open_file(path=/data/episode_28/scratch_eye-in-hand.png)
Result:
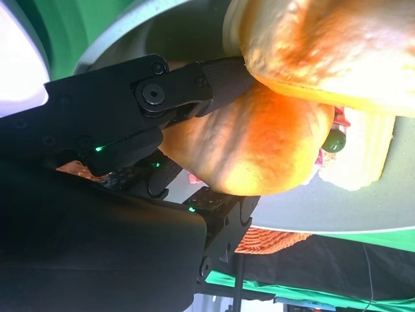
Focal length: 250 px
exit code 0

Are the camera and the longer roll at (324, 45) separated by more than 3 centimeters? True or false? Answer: True
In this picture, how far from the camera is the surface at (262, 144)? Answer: 9.5 centimeters
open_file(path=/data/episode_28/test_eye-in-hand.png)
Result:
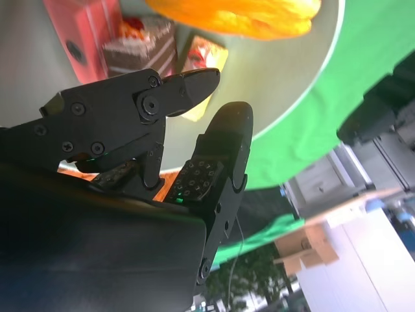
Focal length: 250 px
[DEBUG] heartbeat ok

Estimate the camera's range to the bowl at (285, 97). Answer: 20.4 centimeters
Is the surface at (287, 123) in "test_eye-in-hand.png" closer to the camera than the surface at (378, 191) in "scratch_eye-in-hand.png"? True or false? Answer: False
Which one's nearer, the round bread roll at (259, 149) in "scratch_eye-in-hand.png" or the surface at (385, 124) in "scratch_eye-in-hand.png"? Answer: The round bread roll at (259, 149) in "scratch_eye-in-hand.png"
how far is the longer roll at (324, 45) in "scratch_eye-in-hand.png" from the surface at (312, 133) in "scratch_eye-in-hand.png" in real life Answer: 3.7 centimeters
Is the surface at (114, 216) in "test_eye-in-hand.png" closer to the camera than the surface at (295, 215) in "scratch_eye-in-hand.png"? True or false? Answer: True
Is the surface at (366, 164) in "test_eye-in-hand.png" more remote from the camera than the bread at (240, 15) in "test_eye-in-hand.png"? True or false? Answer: True
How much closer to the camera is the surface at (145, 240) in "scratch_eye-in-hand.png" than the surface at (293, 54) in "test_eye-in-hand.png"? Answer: 12.1 centimeters
